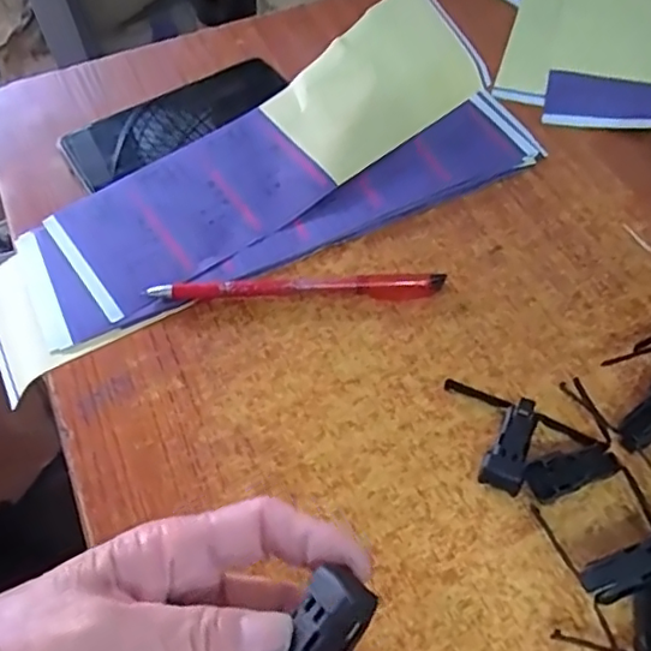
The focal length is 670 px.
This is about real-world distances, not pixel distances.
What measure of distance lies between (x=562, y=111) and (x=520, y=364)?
0.708 ft

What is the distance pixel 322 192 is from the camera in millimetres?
438

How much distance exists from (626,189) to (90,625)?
40.6cm

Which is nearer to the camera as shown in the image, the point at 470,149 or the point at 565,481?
the point at 565,481

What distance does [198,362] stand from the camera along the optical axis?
381 millimetres

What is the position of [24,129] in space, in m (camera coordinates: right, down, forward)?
(-0.221, -0.144, 0.491)

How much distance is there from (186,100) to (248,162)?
101mm

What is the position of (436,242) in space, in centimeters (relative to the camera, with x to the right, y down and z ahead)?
(7.0, -5.3, 42.2)

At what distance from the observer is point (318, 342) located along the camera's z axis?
38.5 centimetres

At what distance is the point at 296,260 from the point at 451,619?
0.221 m

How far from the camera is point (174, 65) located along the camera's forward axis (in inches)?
20.22

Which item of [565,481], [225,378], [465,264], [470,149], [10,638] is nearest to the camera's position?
[10,638]

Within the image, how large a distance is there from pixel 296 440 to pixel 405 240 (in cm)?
15.0

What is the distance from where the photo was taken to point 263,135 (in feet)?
1.497

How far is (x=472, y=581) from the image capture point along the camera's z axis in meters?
0.310

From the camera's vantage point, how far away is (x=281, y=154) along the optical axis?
44.9cm

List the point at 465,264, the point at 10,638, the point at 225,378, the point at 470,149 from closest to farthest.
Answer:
the point at 10,638
the point at 225,378
the point at 465,264
the point at 470,149

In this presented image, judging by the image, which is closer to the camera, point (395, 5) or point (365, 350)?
point (365, 350)

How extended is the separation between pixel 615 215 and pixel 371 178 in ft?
0.521

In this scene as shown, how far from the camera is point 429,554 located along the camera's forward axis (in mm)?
318

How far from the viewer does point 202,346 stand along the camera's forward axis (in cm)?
38.5

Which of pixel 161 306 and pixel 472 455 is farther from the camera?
pixel 161 306

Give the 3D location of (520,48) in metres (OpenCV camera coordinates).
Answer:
(0.153, -0.216, 0.523)
